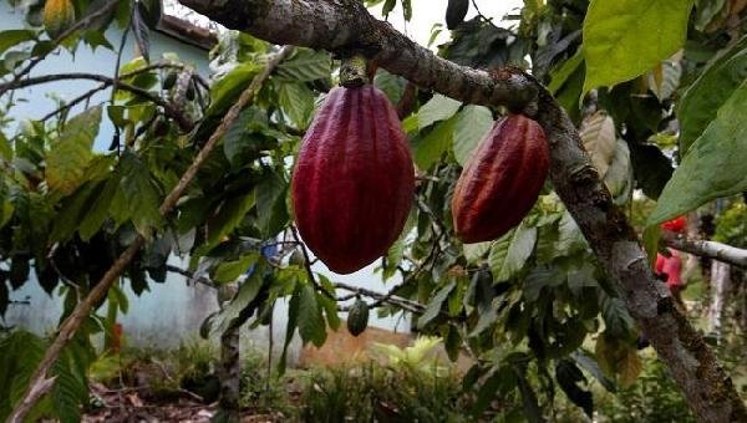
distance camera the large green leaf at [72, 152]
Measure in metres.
2.21 m
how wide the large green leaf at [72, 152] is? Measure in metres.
0.07 m
